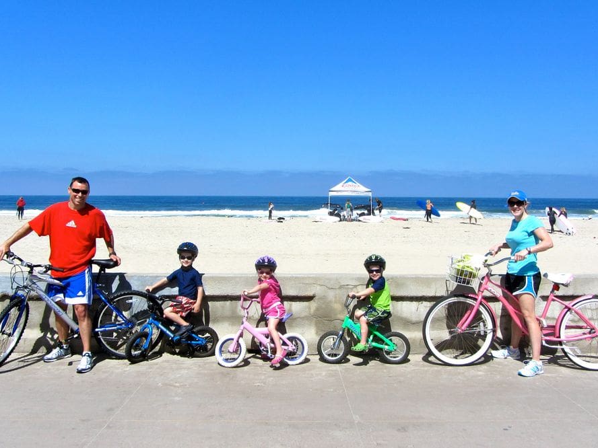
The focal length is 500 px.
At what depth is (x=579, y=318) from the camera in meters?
4.88

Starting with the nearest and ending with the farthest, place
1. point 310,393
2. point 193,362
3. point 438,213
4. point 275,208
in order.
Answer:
point 310,393 → point 193,362 → point 438,213 → point 275,208

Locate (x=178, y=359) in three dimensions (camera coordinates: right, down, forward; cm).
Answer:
(-119, 134, 494)

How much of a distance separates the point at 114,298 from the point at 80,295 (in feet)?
1.29

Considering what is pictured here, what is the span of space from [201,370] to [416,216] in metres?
47.1

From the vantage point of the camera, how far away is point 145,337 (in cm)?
485

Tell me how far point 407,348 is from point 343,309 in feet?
2.43

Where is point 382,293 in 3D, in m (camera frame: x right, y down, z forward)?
(0.82, 0.68, 4.90)

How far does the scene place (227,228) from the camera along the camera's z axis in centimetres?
3036

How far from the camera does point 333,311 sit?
5.15m

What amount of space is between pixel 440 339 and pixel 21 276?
4254 millimetres

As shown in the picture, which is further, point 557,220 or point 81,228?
point 557,220

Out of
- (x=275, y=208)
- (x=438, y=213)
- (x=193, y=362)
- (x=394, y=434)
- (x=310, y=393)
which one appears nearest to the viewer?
(x=394, y=434)

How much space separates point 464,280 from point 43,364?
407 cm

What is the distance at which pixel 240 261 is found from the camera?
15846mm

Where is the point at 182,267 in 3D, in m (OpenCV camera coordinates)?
(-1.17, 0.43, 5.01)

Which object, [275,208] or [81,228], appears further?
[275,208]

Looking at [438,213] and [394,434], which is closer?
[394,434]

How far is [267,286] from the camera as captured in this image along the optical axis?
484cm

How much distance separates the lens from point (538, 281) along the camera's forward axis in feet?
15.4

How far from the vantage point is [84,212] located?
4746mm

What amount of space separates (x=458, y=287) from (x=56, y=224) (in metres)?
3.94

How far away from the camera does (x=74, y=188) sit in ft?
15.2
